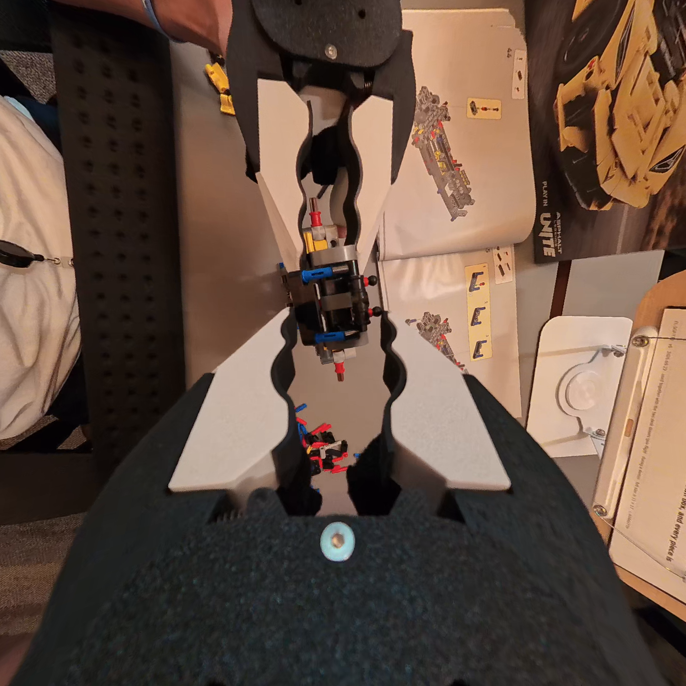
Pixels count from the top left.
- Please report the distance between the lens and pixel 255,204. (Unit: centimeters) Tell me briefly.
- 33.4 centimetres.
- Compare the depth of pixel 361,212 and pixel 30,480; which is closer to the camera? Tell me briefly.
- Closer: pixel 361,212
- Please report the distance between the lens and pixel 361,413. (Unit: centimeters) Tell me briefly.
- About 40.1 centimetres.
- what is distance of pixel 443,510 to the camera
(Unit: centimeters) Tell me briefly.
- Approximately 6.6 centimetres.
- how far away is pixel 270,379 from the camera in this shot
(Unit: centimeters) Tell me briefly.
- 9.0 centimetres.
- What is the depth value of pixel 153,449? (Unit: centimeters) Answer in a sentence.
- That's 7.0 centimetres.
- what is distance between pixel 270,379 and pixel 361,413
(Unit: centimeters) Answer in a sentence.
- It's about 32.6 centimetres.
- So how far is pixel 443,510 from pixel 30,480? (Unit: centimeters) Tell me briefly.
- Close to 52.3 centimetres.
